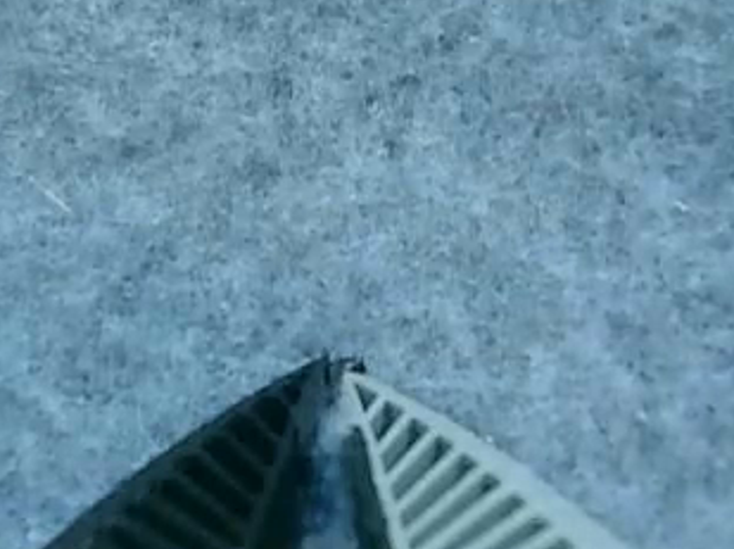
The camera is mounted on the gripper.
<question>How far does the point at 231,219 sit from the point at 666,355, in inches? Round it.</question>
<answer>2</answer>
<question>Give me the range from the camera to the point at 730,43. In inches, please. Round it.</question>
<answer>5</answer>
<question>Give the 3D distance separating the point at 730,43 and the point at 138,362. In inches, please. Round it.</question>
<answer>3</answer>
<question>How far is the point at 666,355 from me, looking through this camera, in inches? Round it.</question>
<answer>5</answer>
